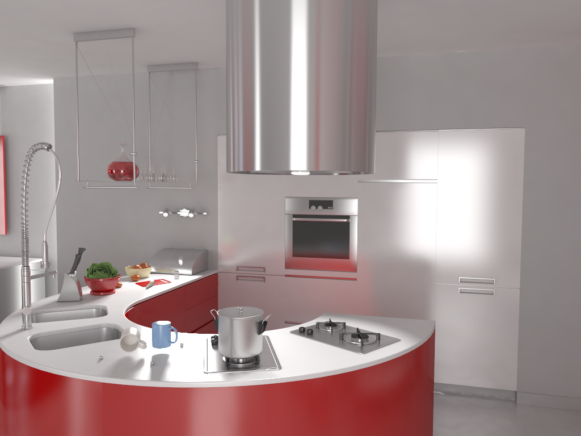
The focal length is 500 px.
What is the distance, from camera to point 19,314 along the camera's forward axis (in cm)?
279

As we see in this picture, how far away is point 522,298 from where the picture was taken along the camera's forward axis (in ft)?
12.1

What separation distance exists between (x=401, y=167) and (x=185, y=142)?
185 cm

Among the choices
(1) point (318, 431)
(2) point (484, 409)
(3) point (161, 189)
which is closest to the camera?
(1) point (318, 431)

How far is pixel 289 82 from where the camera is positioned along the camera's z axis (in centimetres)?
187

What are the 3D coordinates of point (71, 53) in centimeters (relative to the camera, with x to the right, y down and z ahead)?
(-167, -125, 383)

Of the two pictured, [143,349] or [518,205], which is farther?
[518,205]

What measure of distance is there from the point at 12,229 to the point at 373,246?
370cm

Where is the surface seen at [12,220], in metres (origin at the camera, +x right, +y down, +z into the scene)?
(-2.84, 0.03, 5.15)

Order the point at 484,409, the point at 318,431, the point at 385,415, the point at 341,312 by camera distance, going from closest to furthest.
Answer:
the point at 318,431
the point at 385,415
the point at 484,409
the point at 341,312

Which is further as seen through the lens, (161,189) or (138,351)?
(161,189)

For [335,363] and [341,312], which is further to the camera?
[341,312]

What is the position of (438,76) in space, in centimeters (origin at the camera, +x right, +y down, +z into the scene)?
(111, -106, 377)

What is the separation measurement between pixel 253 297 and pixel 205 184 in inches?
41.4

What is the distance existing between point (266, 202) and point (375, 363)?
230 cm

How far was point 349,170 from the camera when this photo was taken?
1944mm

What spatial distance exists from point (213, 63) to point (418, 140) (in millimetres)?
1762

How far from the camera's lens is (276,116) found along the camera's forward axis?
189 cm

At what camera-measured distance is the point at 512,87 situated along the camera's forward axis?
3.64 metres

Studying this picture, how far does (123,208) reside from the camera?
4553 mm

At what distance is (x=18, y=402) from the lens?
83.1 inches

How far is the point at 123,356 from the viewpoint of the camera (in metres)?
2.10

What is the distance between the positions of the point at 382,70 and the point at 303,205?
3.98 feet
